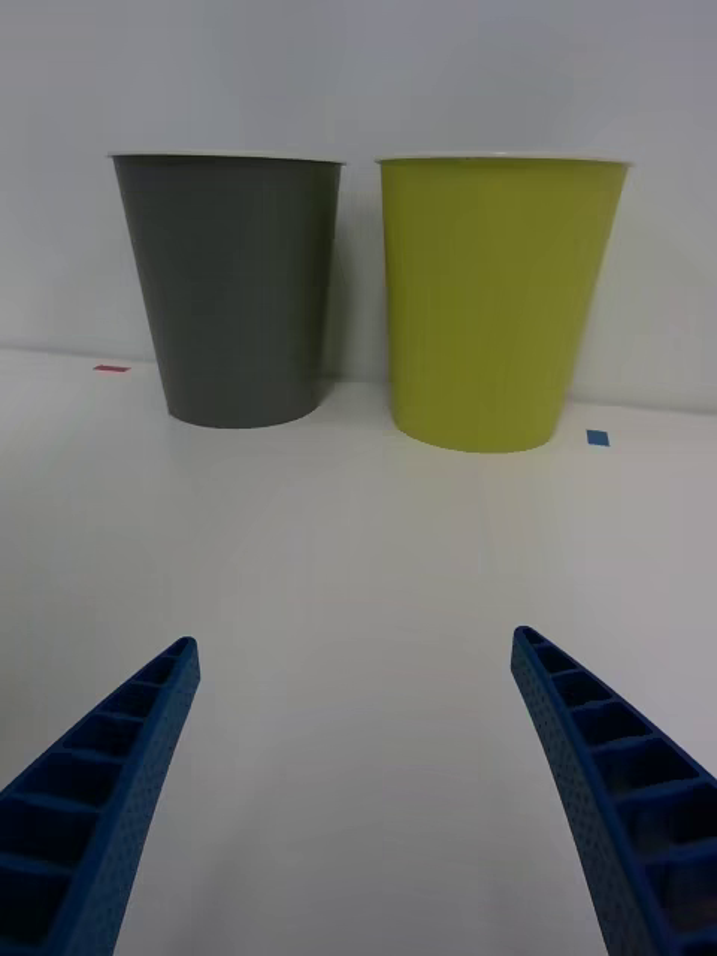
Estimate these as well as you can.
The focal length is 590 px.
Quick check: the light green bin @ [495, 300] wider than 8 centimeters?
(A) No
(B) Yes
B
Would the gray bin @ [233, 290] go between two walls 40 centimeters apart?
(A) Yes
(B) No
A
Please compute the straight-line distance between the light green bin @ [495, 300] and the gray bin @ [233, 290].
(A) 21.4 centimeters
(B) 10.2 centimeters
A
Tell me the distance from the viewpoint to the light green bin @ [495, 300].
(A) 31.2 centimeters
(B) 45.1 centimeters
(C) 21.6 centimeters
B
